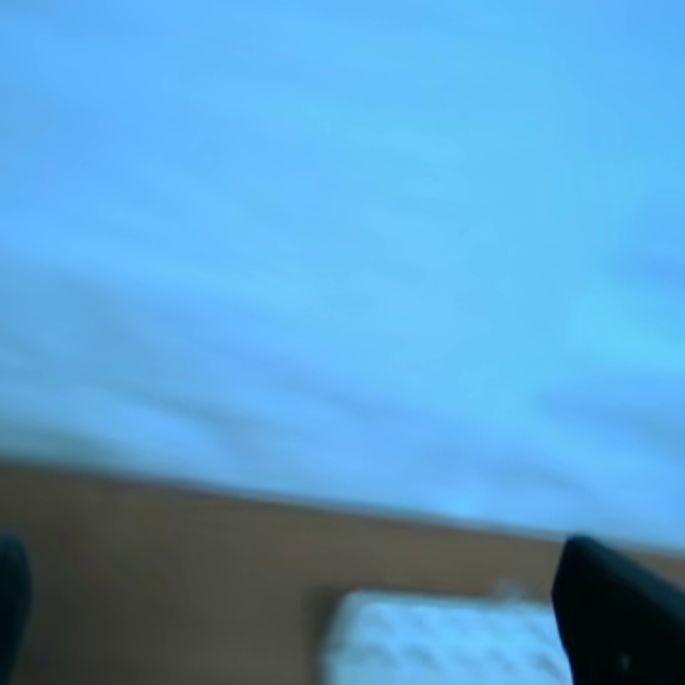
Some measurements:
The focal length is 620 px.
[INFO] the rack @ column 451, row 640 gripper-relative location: 10 centimetres to the right, 29 centimetres down and 21 centimetres forward
